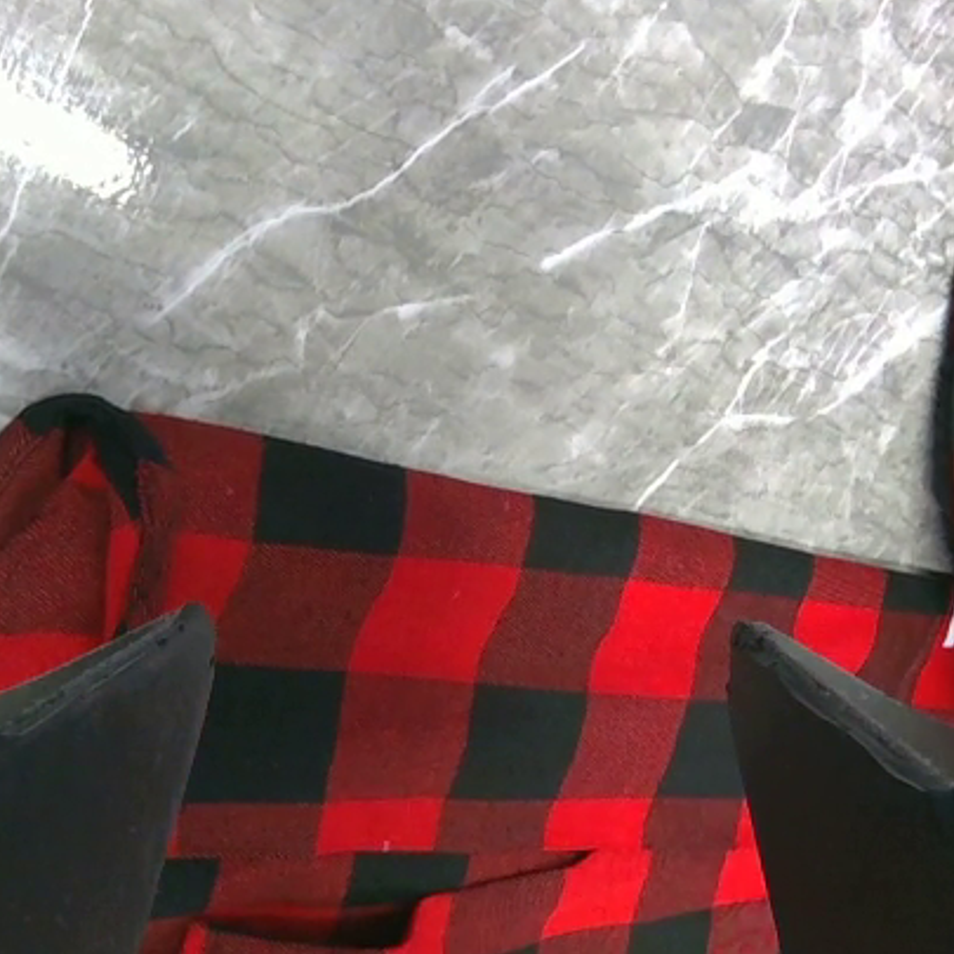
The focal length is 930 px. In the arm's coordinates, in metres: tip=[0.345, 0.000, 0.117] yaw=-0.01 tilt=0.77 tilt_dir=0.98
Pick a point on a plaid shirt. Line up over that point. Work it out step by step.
Plaid shirt: pixel (462, 860)
Going straight down, the gripper lands at: (300, 507)
Error right in the image ~ 0.047 m
Error up in the image ~ -0.121 m
Image right, in the arm's axes = (cos(yaw), sin(yaw)) = (cos(-0.01), sin(-0.01)) = (1.000, -0.010)
Image up, in the arm's axes = (-sin(yaw), cos(yaw)) = (0.010, 1.000)
Move = error right * image right + error up * image up = 0.047 * (1.000, -0.010) + (-0.121) * (0.010, 1.000) = (0.046, -0.121) m
Target = tip + move = (0.345, 0.000) + (0.046, -0.121) = (0.391, -0.121) m
Distance to move = sqrt(0.046**2 + (-0.121)**2) = 0.129 m
Lined up before moving (within 0.02 m)? 0.129 >= 0.02, so no
